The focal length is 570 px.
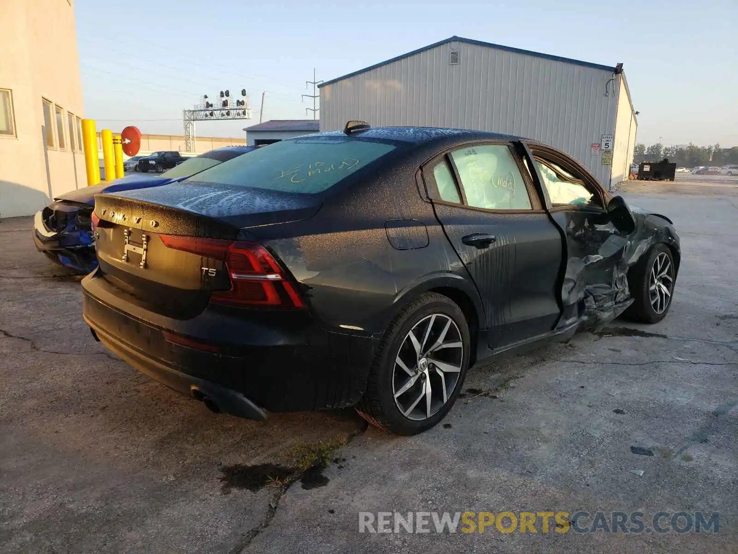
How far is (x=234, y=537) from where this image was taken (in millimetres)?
2145

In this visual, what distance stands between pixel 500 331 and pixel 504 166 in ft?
3.40

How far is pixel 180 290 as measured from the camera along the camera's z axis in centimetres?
249

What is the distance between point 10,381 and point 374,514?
101 inches

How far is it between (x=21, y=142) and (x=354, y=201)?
1233 centimetres

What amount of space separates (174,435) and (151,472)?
1.17 ft

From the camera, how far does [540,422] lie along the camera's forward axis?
315 centimetres

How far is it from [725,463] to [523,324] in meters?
1.23

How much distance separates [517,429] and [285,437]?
1.24 metres

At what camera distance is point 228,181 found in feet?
10.4

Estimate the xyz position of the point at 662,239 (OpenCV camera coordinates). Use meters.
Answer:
(2.54, -0.32, 4.89)

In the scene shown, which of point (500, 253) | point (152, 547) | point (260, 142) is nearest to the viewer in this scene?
point (152, 547)

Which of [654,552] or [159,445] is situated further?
[159,445]

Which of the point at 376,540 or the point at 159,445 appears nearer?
the point at 376,540

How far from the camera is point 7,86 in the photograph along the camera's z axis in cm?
1185

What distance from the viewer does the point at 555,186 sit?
3.94 metres

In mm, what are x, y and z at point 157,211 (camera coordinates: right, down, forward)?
(-955, -295, 2561)

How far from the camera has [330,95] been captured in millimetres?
28016

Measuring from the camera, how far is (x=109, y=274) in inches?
119

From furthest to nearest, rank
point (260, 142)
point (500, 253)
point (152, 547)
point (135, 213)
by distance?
point (260, 142) → point (500, 253) → point (135, 213) → point (152, 547)

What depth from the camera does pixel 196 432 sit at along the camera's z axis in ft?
9.66

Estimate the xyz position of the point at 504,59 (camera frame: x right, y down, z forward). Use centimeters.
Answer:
(561, -896, 2339)

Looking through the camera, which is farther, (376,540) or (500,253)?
(500,253)
